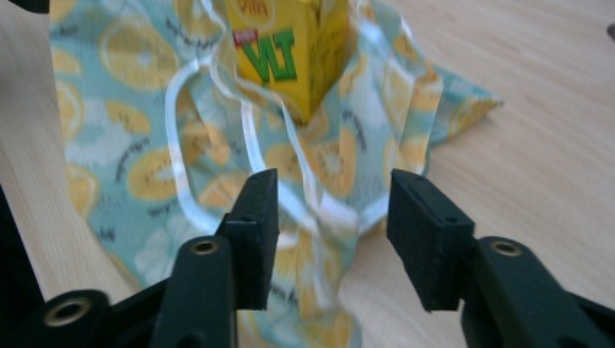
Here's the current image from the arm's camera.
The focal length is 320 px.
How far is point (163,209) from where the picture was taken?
roughly 20.0 cm
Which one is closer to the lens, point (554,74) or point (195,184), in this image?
point (195,184)
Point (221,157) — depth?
roughly 22.0 cm
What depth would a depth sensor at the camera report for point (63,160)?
roughly 23.1 cm
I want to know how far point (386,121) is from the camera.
roughly 20.5 cm
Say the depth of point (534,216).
roughly 20.0 cm
